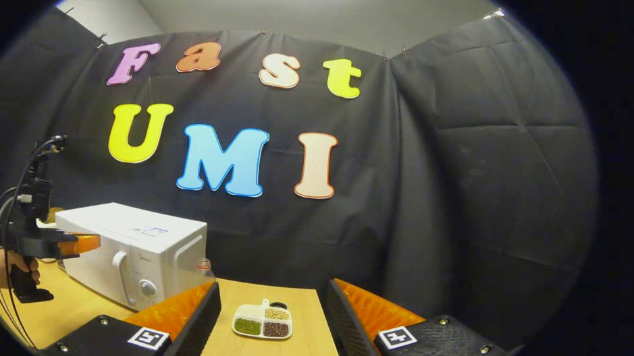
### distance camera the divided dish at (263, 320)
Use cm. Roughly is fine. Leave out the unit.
46

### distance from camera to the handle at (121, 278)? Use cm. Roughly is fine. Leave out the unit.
26

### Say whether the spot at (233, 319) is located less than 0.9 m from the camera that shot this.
Yep.

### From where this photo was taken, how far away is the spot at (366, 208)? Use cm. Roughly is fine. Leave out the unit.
84

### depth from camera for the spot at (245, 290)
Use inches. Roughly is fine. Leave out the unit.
25

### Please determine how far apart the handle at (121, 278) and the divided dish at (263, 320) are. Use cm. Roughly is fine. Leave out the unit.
39

